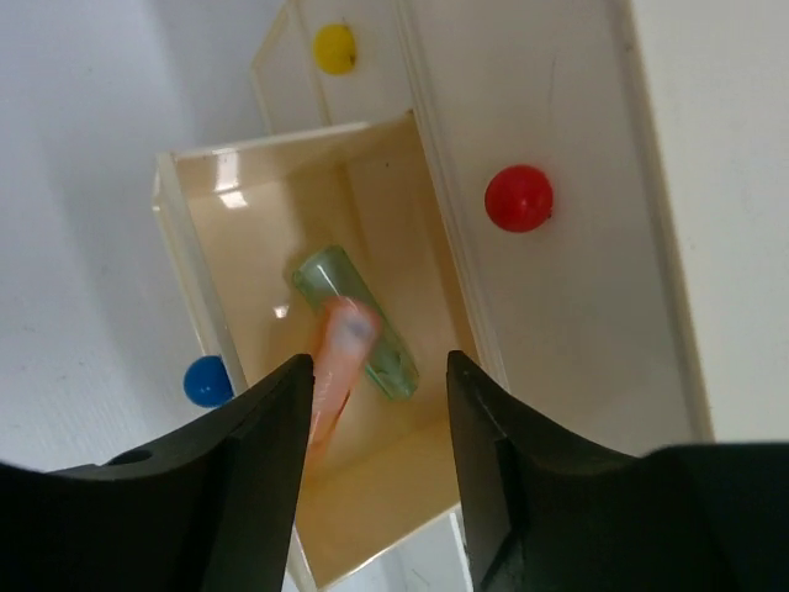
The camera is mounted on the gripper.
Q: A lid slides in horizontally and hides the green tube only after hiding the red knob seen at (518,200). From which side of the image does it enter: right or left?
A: right
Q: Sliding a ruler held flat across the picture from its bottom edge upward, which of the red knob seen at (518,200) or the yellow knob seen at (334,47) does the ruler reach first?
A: the red knob
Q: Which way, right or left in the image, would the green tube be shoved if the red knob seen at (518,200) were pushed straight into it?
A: left
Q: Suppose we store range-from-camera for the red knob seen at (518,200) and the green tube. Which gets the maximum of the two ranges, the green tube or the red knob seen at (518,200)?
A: the green tube
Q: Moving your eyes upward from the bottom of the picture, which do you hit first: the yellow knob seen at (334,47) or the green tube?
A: the green tube
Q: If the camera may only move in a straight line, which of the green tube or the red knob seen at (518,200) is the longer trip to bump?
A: the green tube
